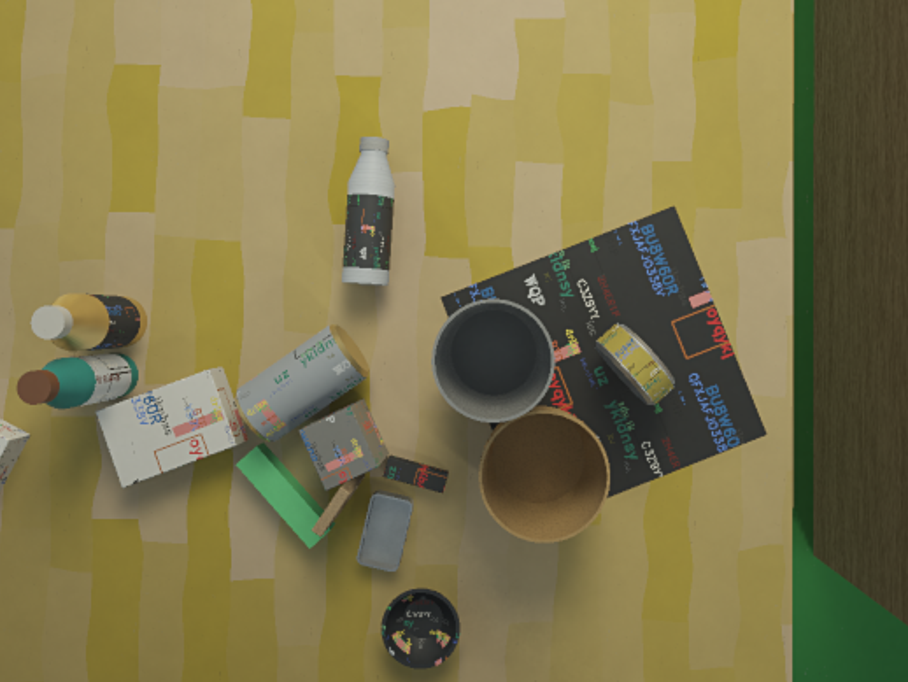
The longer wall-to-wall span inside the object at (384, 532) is 71 millimeters.
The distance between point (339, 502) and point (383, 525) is 98 millimeters.
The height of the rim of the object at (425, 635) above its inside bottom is 25 millimeters.
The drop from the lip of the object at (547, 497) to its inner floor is 98 millimeters.
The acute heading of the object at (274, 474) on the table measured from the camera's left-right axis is 48°.
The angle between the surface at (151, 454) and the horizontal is 0°.
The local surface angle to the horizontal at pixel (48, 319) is 0°.
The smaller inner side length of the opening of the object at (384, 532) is 40 millimeters.
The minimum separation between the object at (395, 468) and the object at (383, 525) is 17 millimeters.
